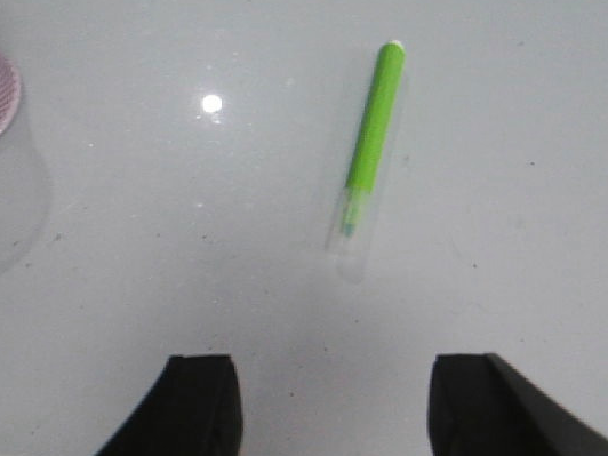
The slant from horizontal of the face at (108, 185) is 0°.
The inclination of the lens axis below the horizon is 71°.
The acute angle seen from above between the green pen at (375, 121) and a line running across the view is 75°.
